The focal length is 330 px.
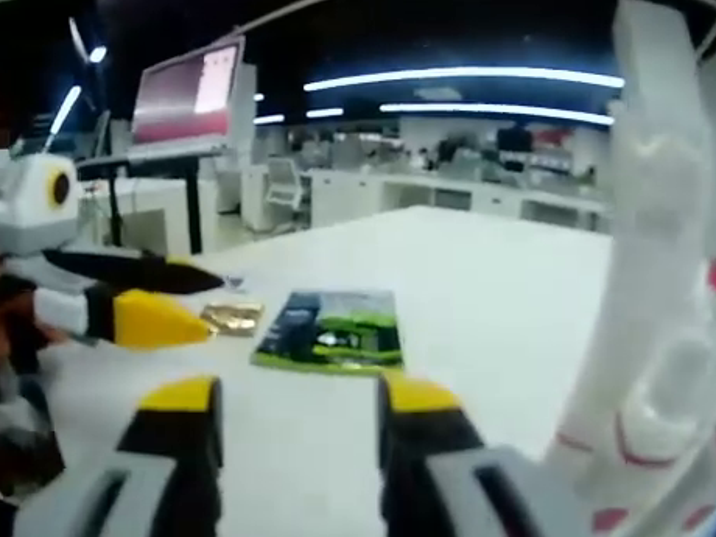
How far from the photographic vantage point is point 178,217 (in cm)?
177.6

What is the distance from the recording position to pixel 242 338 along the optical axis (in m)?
0.271

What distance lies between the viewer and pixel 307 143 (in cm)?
471.5

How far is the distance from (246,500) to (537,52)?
4676mm

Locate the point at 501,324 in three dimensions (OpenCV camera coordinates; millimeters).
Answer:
(154, 61, 319)

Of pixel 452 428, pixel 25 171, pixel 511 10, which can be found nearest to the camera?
pixel 452 428

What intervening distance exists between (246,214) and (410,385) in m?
3.938

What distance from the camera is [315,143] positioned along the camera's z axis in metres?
4.717

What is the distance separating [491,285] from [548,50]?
14.069 ft

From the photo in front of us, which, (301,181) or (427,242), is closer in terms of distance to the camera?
(427,242)

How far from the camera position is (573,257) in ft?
1.880

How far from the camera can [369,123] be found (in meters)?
4.724

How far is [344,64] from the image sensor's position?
4.107 m

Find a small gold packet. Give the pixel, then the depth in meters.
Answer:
(229, 318), 0.301 meters

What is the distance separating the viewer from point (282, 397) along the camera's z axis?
8.06 inches

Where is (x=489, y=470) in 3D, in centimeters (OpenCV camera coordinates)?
(3.1, 4.5, 5.8)

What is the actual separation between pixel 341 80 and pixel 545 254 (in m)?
4.653

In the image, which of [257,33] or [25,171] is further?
[257,33]
